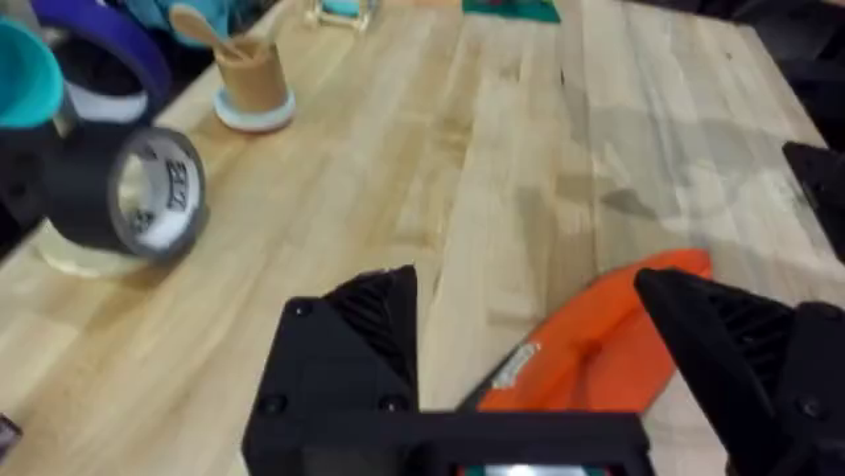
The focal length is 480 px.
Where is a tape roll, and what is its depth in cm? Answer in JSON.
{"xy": [151, 230], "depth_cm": 36.1}
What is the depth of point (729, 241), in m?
0.47
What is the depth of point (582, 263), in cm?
42.7
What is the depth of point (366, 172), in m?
0.47
